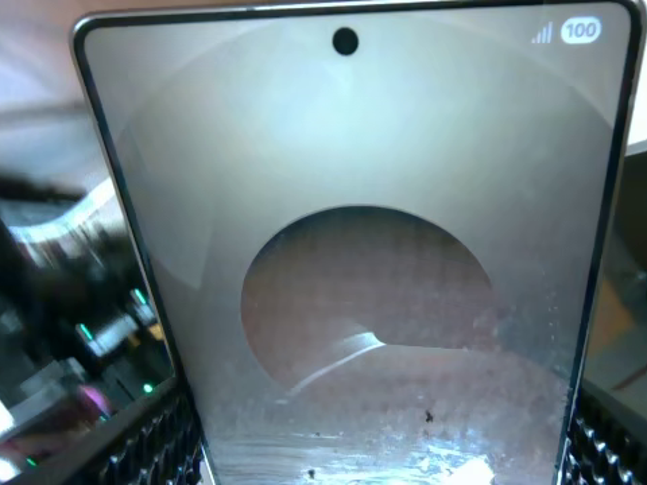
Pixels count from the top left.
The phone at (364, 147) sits 2.2 in from the gripper's fingertips.
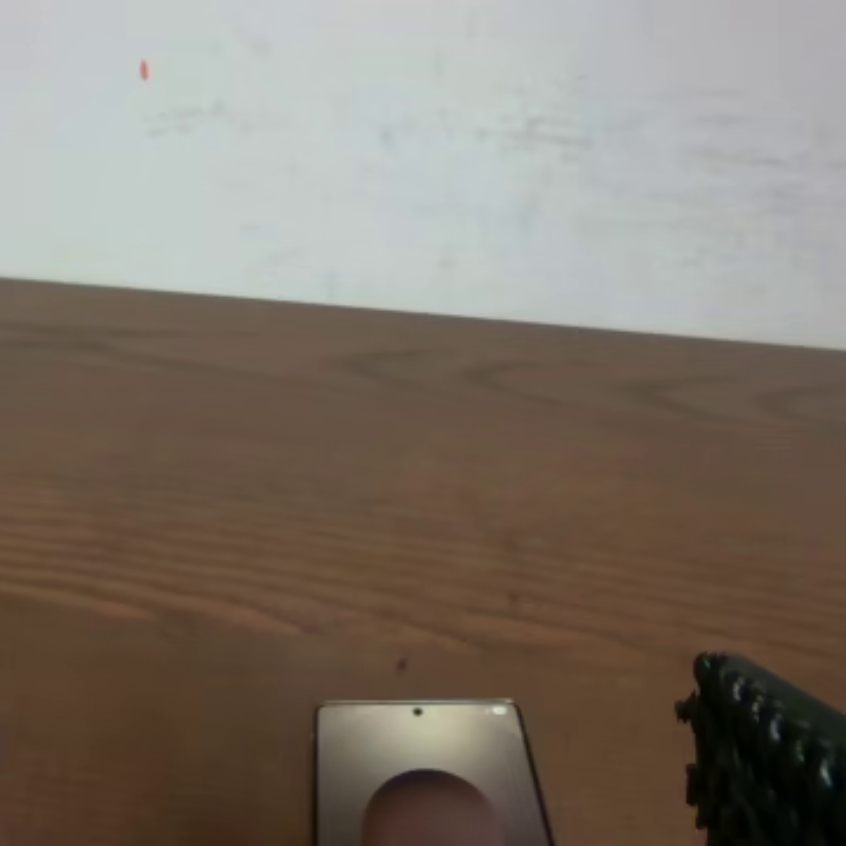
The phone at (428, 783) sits 7.3 in from the gripper's fingertips.
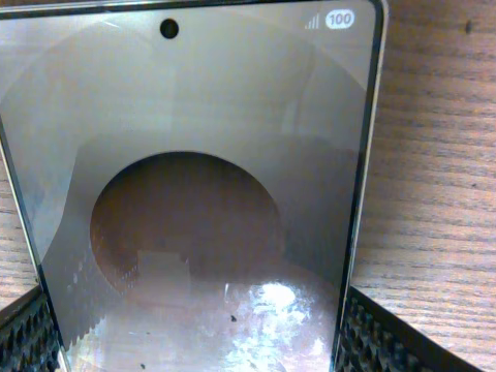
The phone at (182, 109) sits 2.2 in from the gripper's fingertips.
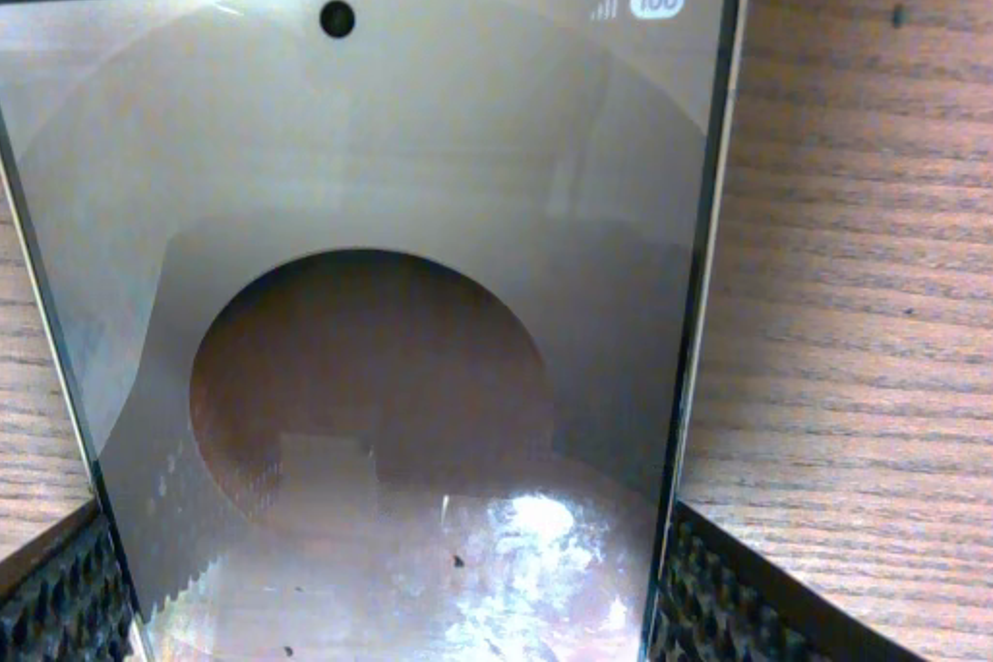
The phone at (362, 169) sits 2.2 in from the gripper's fingertips.
